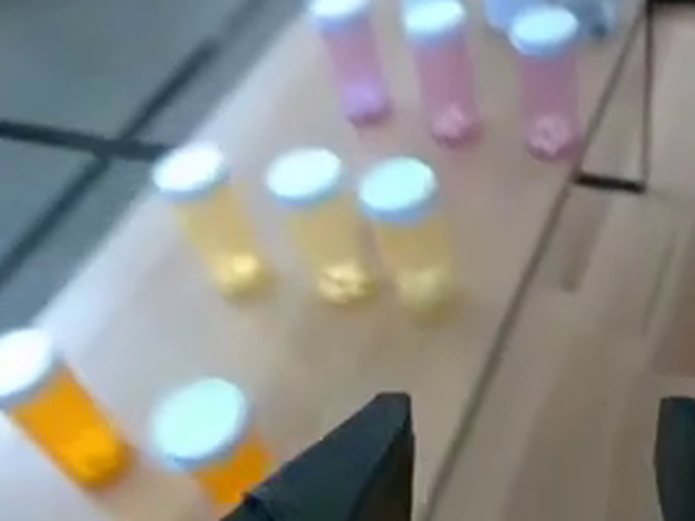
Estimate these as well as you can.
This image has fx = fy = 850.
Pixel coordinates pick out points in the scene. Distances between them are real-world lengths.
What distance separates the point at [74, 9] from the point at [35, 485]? 2.8m
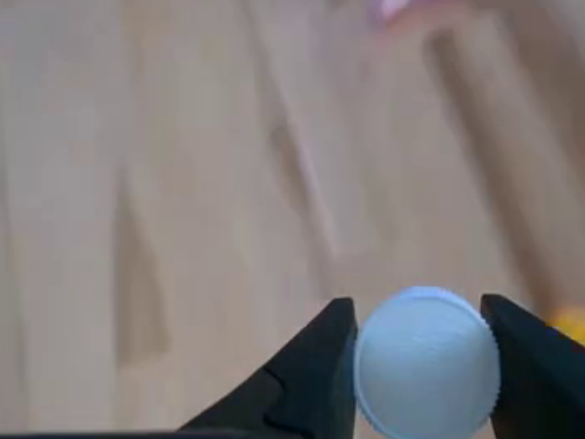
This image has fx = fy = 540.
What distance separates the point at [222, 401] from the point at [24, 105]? 0.4m
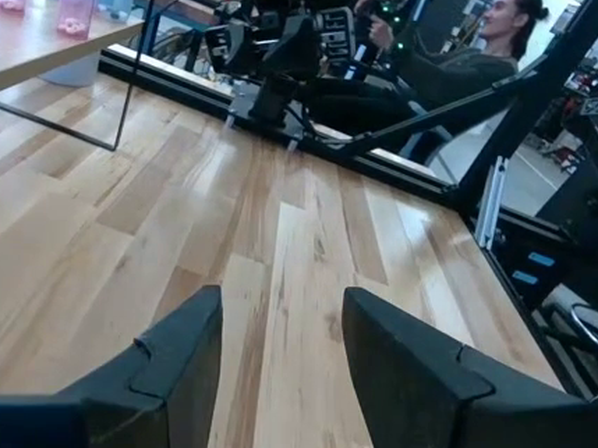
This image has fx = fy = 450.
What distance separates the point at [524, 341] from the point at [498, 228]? 0.3m
